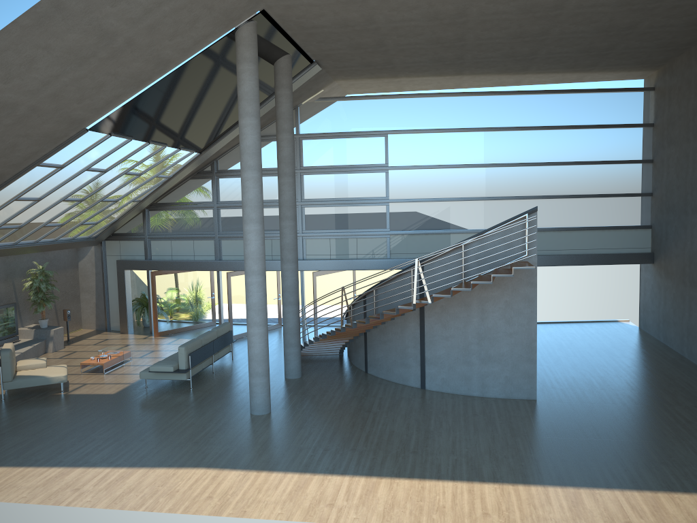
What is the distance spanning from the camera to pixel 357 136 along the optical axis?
1652cm

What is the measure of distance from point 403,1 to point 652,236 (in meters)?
10.4

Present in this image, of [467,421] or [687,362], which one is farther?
[687,362]

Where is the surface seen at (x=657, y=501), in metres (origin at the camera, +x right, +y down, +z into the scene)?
(3.81, 2.96, 7.44)

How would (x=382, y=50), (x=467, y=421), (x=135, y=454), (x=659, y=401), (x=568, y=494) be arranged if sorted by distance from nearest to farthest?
(x=568, y=494)
(x=135, y=454)
(x=467, y=421)
(x=659, y=401)
(x=382, y=50)

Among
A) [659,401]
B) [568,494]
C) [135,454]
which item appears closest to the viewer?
[568,494]

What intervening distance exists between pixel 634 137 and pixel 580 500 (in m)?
12.0

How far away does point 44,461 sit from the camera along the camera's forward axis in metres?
9.11

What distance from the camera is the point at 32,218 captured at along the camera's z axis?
45.3ft

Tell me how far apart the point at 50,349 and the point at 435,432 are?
11415 millimetres

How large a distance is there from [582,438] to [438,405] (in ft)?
8.73

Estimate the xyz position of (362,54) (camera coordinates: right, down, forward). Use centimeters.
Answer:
(31, -465, 1353)

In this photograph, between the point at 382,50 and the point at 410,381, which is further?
the point at 382,50

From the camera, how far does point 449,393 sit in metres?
11.9

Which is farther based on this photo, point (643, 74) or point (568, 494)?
point (643, 74)

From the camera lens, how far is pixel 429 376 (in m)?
12.1

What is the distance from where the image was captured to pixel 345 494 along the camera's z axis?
7.84 metres

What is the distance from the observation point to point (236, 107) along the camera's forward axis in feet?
46.0

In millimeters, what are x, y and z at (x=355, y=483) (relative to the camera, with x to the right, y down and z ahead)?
(96, 2988, 8115)

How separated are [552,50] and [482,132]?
126 inches

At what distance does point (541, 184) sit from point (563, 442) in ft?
29.2

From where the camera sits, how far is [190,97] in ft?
39.7

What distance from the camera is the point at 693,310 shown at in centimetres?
1370
